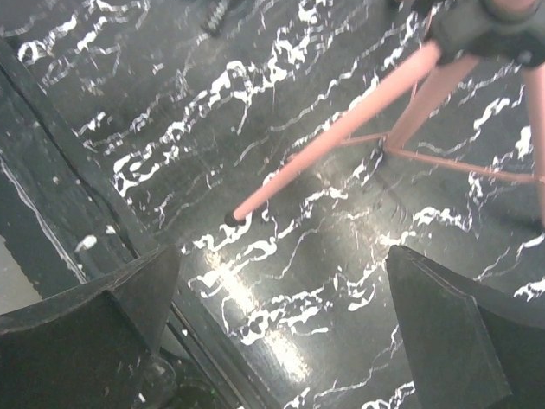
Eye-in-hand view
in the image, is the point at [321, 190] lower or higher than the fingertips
Higher.

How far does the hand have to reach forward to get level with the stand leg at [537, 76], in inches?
3.6 inches.

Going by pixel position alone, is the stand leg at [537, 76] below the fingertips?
No.

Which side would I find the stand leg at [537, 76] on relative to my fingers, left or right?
Right.

